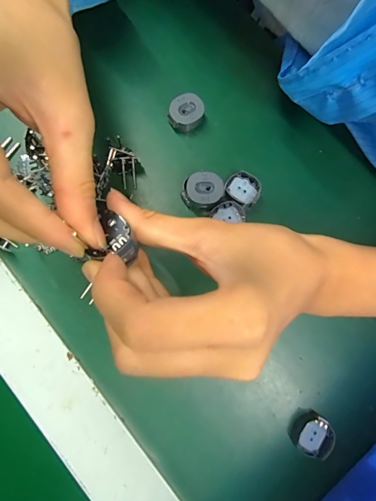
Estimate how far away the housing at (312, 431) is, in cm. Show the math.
Endpoints: (291, 419), (333, 449)
Physical span ≈ 3.8 cm
Span in the image = sqrt((333 - 291)^2 + (449 - 419)^2) = 52 px
Focal length ≈ 320 px
Distance from the camera = focal length * physical span / span in the image = 320 * 3.8 / 52 = 23.4 cm
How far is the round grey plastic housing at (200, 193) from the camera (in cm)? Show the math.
Endpoints: (203, 171), (203, 215)
Physical span ≈ 3.4 cm
Span in the image = 215 - 171 = 44 px
Distance from the camera = focal length * physical span / span in the image = 320 * 3.4 / 44 = 24.7 cm
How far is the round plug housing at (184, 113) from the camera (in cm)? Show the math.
Endpoints: (186, 92), (186, 133)
Physical span ≈ 3.4 cm
Span in the image = 133 - 92 = 41 px
Distance from the camera = focal length * physical span / span in the image = 320 * 3.4 / 41 = 26.5 cm
